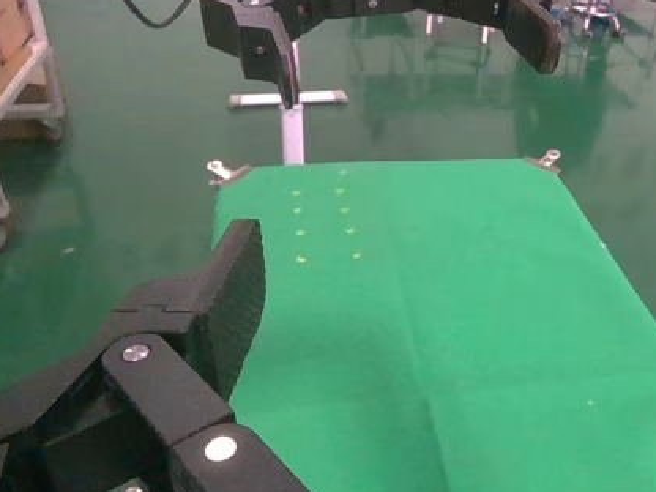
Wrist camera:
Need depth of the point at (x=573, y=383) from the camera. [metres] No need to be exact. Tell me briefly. Relative to the camera, the point at (x=573, y=383) sits at a depth of 0.8 m.
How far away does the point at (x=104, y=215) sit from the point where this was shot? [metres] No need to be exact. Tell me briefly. Relative to the camera, the point at (x=104, y=215) sits at a depth of 2.2 m.
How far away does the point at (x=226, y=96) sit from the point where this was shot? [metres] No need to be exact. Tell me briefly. From the viewpoint of this photo, the point at (x=226, y=96) is 2.9 m away.
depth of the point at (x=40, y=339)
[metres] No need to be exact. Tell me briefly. The depth of the point at (x=40, y=339) is 1.8 m.
